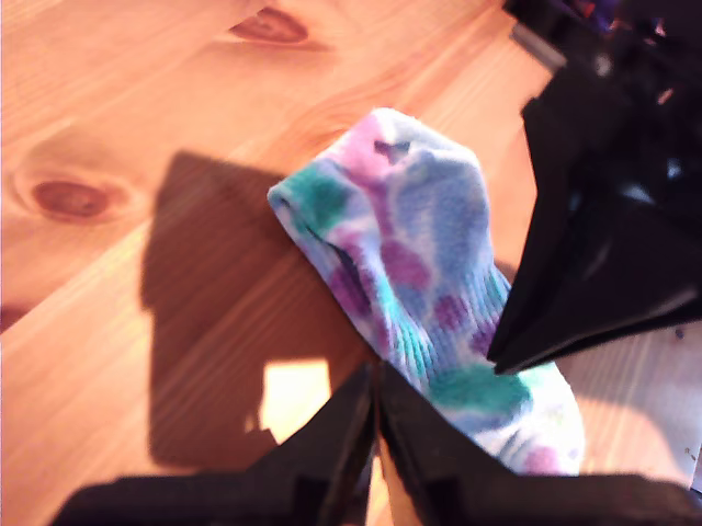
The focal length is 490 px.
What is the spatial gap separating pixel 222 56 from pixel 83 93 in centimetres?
6.3

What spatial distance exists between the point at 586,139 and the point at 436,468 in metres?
0.09

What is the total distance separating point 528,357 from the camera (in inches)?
6.46

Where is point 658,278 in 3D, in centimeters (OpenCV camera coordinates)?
(7.0, 0.1, 11.8)

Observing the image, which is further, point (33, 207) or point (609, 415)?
point (609, 415)

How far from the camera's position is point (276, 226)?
21.2cm

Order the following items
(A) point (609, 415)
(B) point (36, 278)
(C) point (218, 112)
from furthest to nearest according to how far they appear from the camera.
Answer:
(A) point (609, 415) > (C) point (218, 112) > (B) point (36, 278)

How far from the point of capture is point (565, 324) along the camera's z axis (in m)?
0.15

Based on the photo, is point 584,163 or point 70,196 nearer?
point 584,163

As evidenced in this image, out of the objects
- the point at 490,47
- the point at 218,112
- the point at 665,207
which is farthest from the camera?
the point at 490,47

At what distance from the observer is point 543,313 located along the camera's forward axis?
15.3cm

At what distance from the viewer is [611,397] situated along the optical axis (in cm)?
25.5

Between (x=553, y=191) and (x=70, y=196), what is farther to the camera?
(x=70, y=196)

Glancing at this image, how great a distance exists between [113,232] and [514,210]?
196mm

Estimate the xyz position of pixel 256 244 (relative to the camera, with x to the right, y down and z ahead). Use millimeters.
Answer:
(-44, -12, 205)

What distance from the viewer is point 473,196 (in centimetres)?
22.7

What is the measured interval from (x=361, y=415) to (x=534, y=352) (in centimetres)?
8.2

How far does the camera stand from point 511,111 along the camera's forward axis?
29.8 centimetres

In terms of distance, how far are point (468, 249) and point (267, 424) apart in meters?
0.12

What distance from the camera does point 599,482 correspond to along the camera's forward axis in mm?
56

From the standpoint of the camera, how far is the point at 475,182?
0.23 metres

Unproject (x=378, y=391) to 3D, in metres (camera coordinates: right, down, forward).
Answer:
(0.004, 0.027, 0.114)

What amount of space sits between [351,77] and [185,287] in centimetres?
14.1
